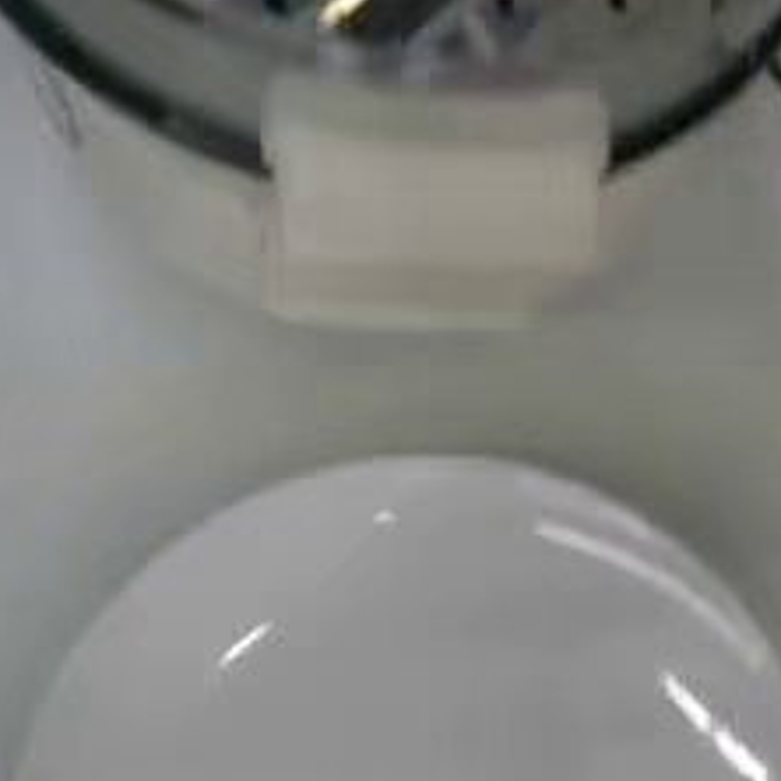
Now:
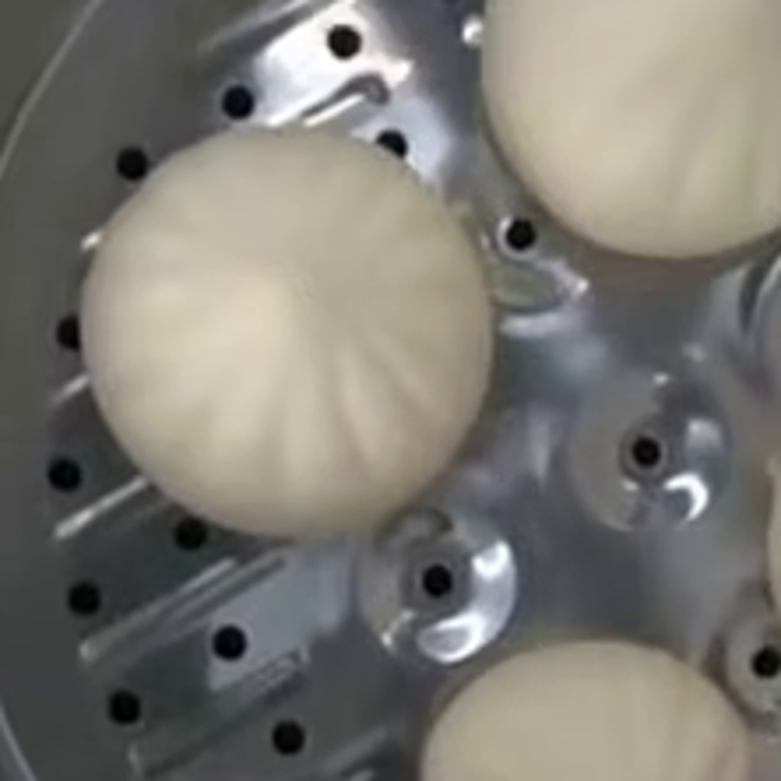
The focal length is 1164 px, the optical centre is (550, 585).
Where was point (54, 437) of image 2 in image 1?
out of view
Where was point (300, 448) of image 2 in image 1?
out of view
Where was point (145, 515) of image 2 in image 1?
out of view
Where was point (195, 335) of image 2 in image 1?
out of view
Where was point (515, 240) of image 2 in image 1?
out of view
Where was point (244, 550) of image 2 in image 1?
out of view
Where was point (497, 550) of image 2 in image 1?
out of view
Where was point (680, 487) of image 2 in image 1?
out of view
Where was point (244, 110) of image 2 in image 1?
out of view
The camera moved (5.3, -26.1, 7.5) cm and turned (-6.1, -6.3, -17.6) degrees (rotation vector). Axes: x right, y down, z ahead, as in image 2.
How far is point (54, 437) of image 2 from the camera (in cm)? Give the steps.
Match in image 1: out of view, so can't triangulate
Depth: about 23.2 cm
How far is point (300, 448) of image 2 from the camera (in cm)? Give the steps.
Match in image 1: out of view, so can't triangulate
Depth: about 19.9 cm
